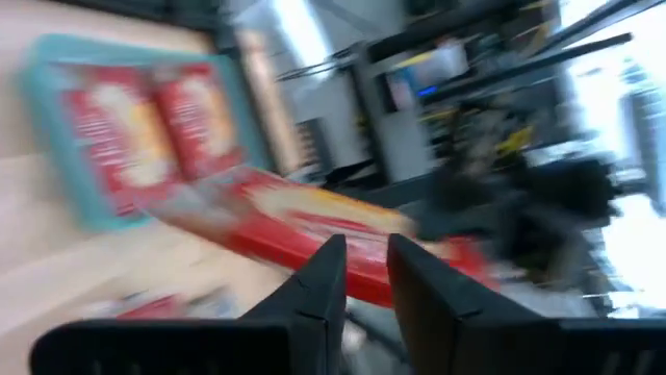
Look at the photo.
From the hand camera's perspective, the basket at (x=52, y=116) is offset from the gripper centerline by 17 millimetres up.
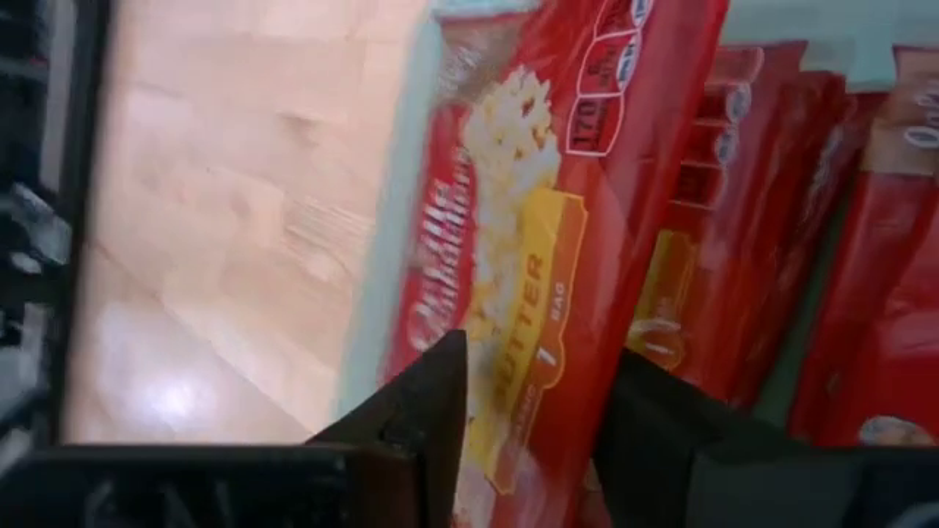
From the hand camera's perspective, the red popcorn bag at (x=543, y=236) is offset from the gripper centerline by 29 millimetres up.
